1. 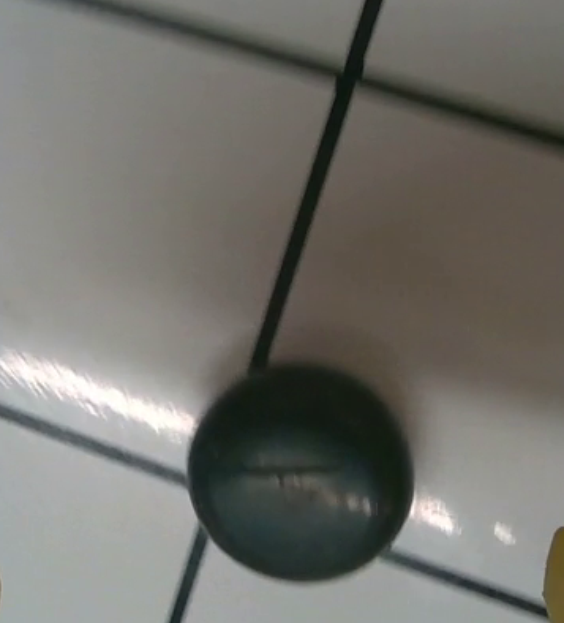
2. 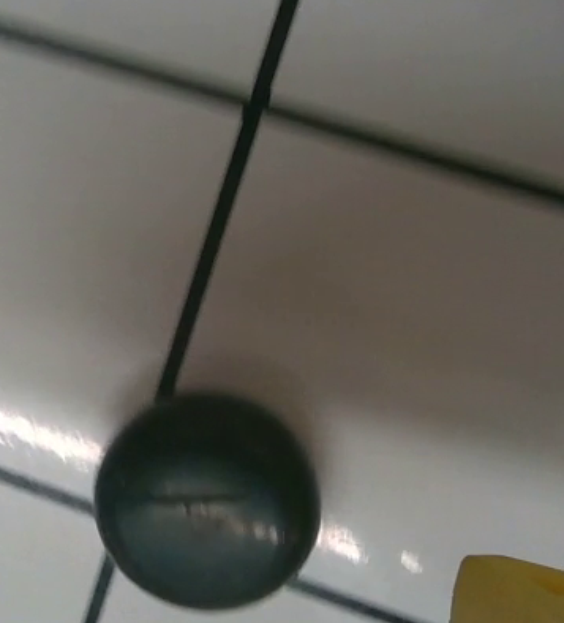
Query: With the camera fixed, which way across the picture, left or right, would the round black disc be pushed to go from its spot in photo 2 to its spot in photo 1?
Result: Right.
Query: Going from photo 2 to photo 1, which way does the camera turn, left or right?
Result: Left.
